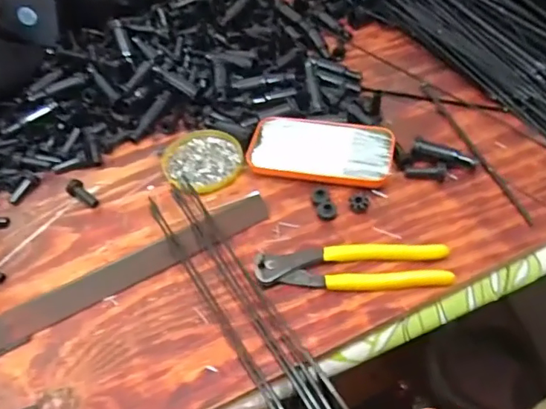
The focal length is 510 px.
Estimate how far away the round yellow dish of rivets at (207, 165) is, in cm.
54.3
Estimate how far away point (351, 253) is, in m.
0.43
